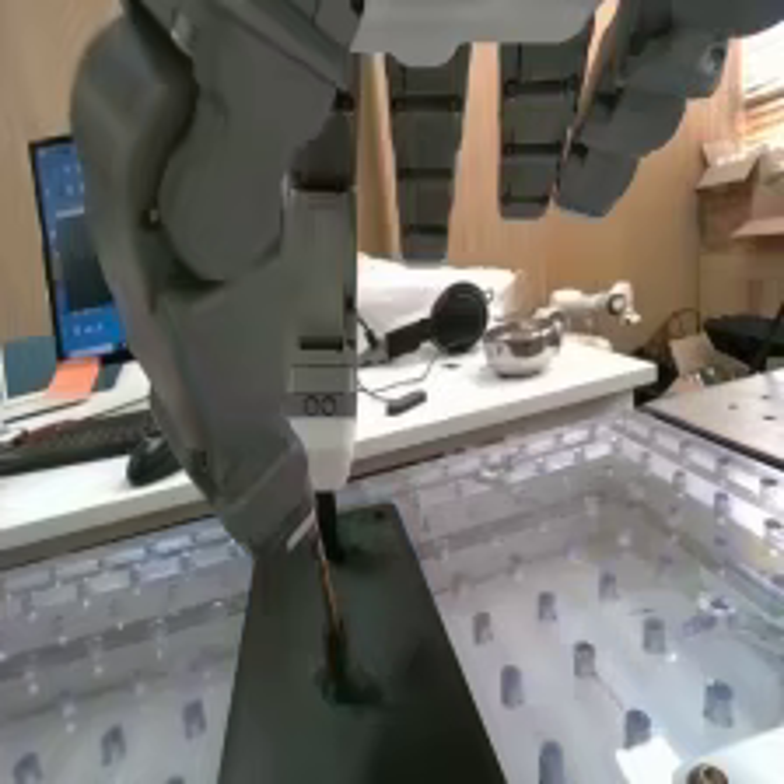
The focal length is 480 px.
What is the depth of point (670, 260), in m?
2.823
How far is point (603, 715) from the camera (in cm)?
13.1
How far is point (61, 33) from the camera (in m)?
2.162
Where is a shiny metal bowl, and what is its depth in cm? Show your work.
Pixel: (526, 348)
Endpoints: (484, 348), (558, 348)
Apparent span = 558 - 484 = 74 px
Actual span ≈ 10.8 cm
Distance from the camera = focal length * actual span / apparent span = 480 * 10.8 / 74 = 70.1 cm
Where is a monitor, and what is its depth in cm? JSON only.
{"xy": [85, 316], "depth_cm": 87.3}
